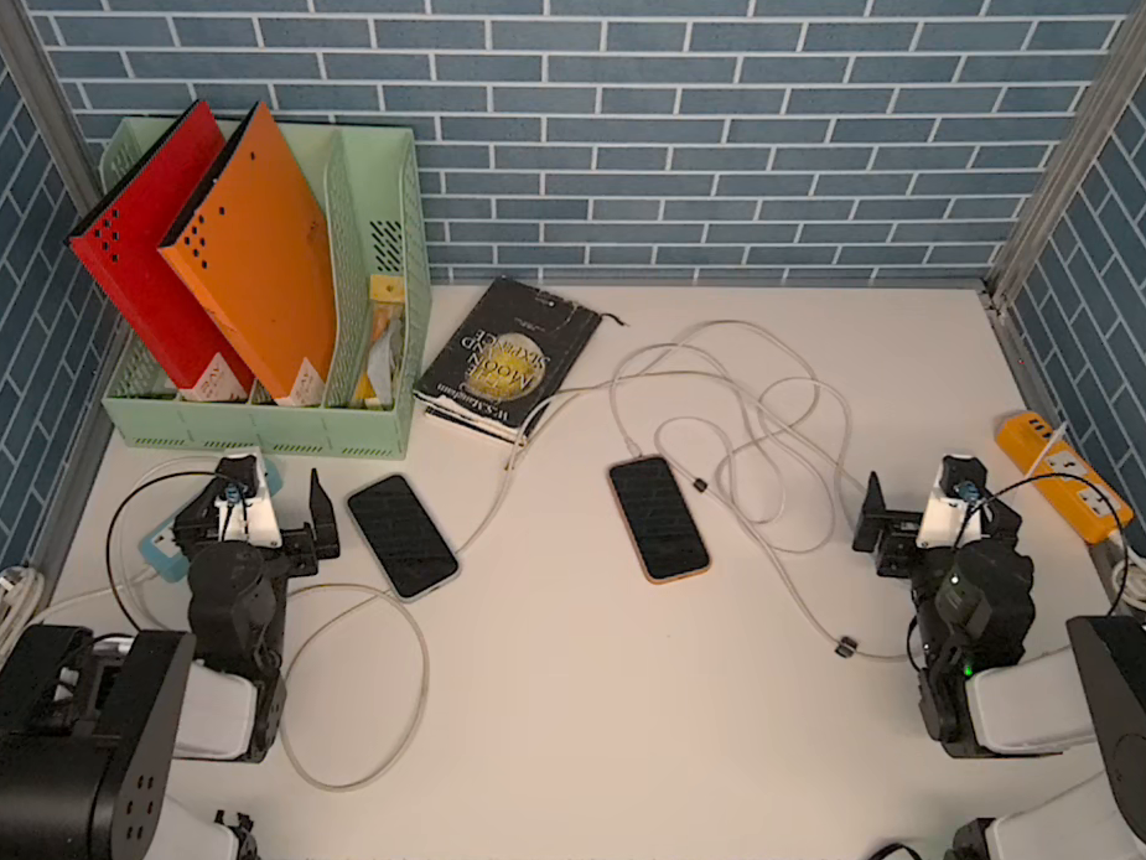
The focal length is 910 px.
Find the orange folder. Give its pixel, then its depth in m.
(265, 217), 0.984 m
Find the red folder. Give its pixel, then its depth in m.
(115, 245), 0.876 m
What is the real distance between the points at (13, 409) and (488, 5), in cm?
67.2
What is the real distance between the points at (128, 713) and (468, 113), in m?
0.770
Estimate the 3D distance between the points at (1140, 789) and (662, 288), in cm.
87.0
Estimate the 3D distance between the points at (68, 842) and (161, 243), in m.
0.543
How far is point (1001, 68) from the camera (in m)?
1.028
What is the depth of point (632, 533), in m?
0.986
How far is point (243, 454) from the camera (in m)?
0.782
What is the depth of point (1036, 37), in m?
1.003
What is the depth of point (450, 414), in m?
1.081
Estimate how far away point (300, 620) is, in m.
0.928
